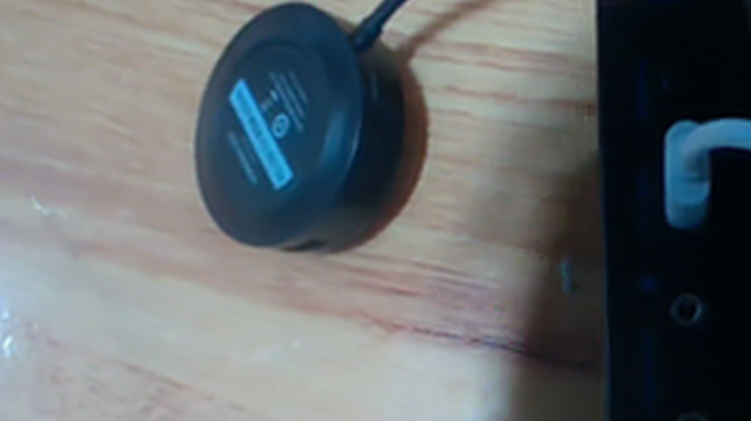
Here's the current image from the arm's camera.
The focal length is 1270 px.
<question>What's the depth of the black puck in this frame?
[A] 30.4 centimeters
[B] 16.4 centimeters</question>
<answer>A</answer>
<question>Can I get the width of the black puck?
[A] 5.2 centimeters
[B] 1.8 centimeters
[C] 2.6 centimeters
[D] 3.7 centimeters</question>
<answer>A</answer>
